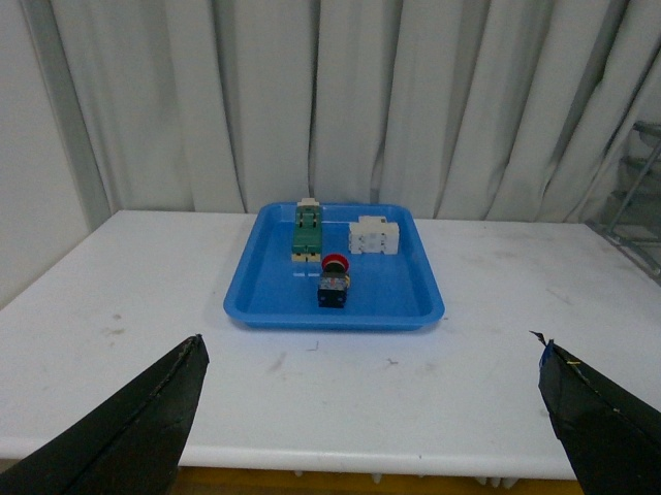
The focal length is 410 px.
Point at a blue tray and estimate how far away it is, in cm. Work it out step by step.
Location: (413, 299)
Opposite edges: (238, 266), (431, 268)
Size in pixels = √((431 − 238)² + (268 − 266)²) = 193 px
Physical size ≈ 26.0 cm
Distance from the camera = focal length × physical size ÷ size in pixels = 410 × 26.0 ÷ 193 = 55.2 cm
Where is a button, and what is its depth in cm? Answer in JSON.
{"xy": [334, 281], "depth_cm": 52.4}
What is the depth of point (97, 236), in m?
0.68
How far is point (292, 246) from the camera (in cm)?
60.7
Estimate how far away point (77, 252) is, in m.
0.64
